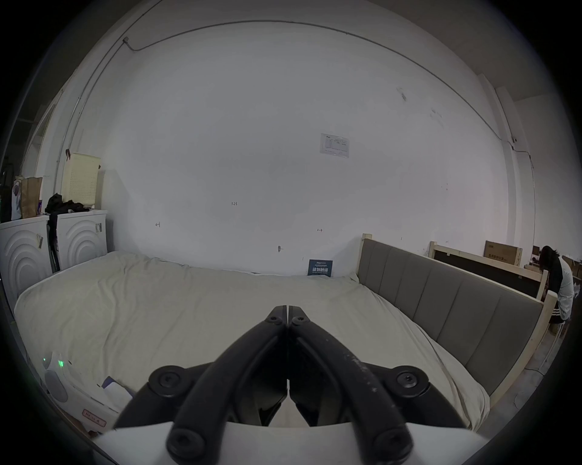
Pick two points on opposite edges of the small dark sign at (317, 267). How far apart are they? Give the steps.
True span ~ 17.1 cm
Opposite edges: (308, 267), (331, 268)
Span in pixels = sqrt((331 - 308)**2 + (268 - 267)**2) = 23 px
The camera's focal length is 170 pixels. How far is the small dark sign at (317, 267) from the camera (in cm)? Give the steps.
Distance from the camera = focal length * true span / span in pixels = 170 * 17.1 / 23 = 126.4 cm
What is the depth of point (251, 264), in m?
1.170
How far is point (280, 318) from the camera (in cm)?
9.1
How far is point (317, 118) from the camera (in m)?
1.093
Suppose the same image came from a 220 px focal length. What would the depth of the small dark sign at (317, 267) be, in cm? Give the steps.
Distance from the camera = focal length * true span / span in pixels = 220 * 17.1 / 23 = 163.6 cm
